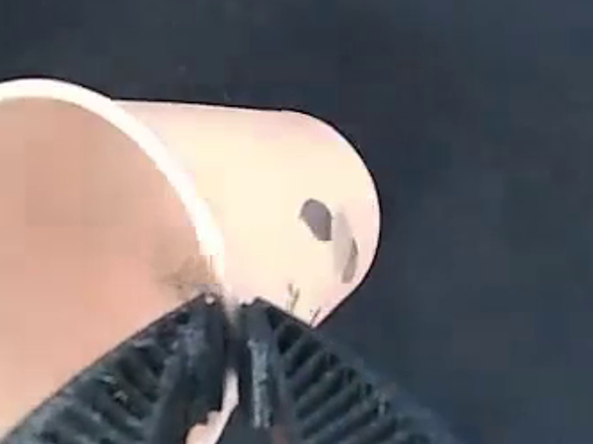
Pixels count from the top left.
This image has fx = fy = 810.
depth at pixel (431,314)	27.4 cm
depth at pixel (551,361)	28.5 cm
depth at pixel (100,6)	23.9 cm
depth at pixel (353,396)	11.0 cm
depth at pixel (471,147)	26.9 cm
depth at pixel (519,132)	27.1 cm
